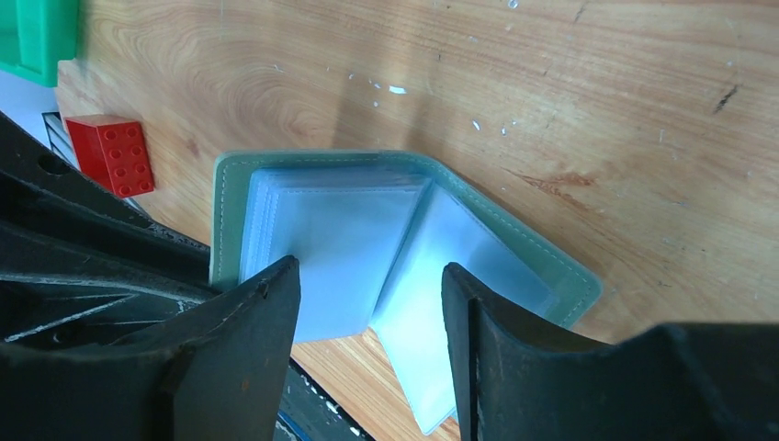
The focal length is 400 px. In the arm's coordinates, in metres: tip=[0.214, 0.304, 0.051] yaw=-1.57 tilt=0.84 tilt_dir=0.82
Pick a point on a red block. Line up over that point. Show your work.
Red block: at (107, 137)
Where the gripper would land: (401, 249)
Error right in the image ≈ -0.295 m
Error up in the image ≈ 0.025 m
Image right, in the arm's axes = (cos(yaw), sin(yaw)) = (cos(-1.57), sin(-1.57)) = (0.001, -1.000)
Image up, in the arm's axes = (-sin(yaw), cos(yaw)) = (1.000, 0.001)
Move = error right × image right + error up × image up = -0.295 × (0.001, -1.000) + 0.025 × (1.000, 0.001) = (0.025, 0.295) m
Target = tip + move = (0.214, 0.304) + (0.025, 0.295) = (0.239, 0.599) m
Distance to move = √(0.025² + 0.295²) = 0.296 m
Lined up before the move (within 0.02 m)? 0.296 ≥ 0.02, so no
